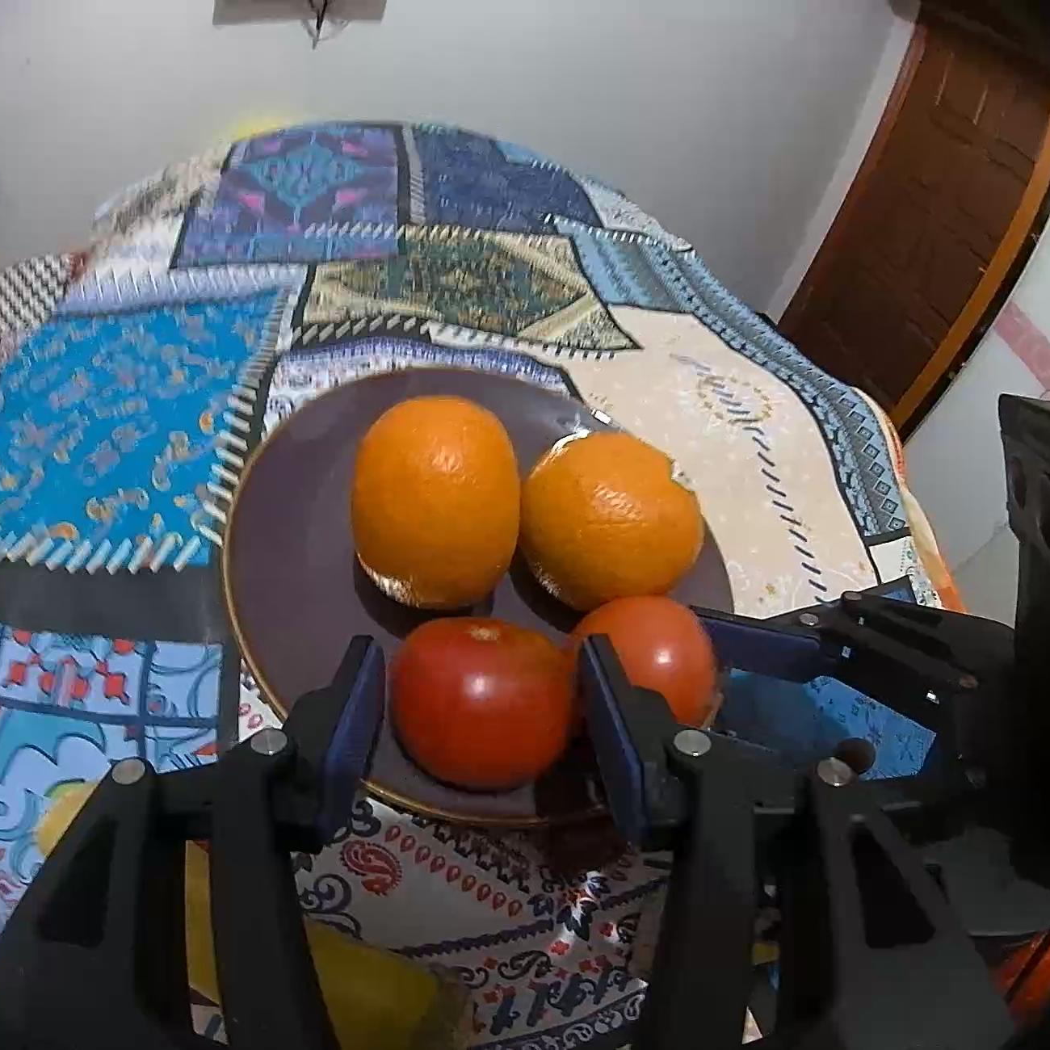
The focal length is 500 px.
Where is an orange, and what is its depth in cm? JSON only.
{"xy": [436, 476], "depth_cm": 12.6}
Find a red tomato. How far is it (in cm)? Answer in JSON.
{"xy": [481, 694], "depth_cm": 10.4}
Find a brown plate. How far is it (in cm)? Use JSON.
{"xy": [297, 592], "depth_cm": 15.0}
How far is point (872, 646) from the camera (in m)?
0.113
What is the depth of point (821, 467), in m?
0.265
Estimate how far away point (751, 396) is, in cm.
28.7
